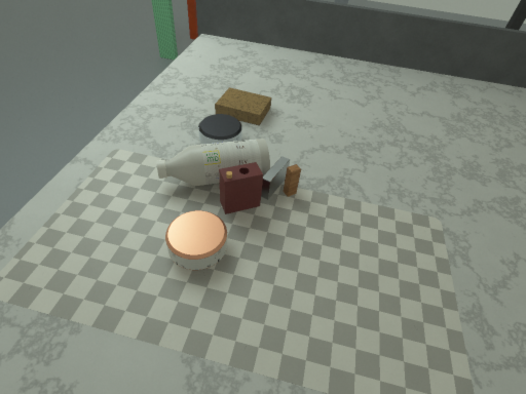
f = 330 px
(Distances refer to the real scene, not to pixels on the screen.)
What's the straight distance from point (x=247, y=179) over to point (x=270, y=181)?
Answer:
~53 millimeters
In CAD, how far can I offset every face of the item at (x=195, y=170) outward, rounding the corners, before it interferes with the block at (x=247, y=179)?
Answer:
~17 millimeters
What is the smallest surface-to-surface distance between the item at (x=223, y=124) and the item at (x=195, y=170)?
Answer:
~36 millimeters
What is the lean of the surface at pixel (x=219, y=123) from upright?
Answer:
~90 deg
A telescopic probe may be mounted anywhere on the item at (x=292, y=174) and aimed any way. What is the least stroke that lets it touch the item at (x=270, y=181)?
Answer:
~11 millimeters
